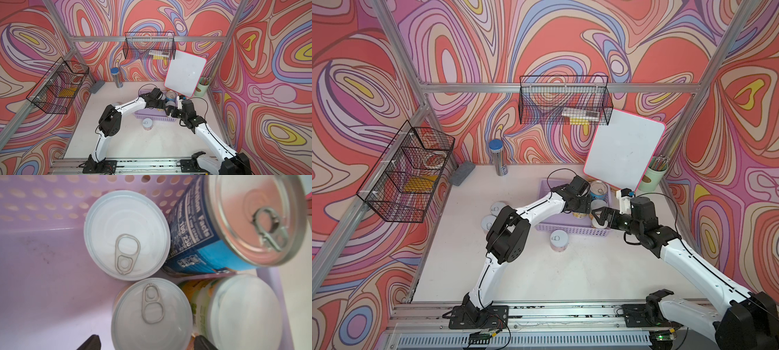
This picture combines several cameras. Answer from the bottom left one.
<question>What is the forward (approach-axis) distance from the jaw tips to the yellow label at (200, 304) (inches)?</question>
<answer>About 1.0 inches.</answer>
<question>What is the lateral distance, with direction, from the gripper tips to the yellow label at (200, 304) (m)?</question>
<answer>Estimate: 0.050 meters to the right.</answer>
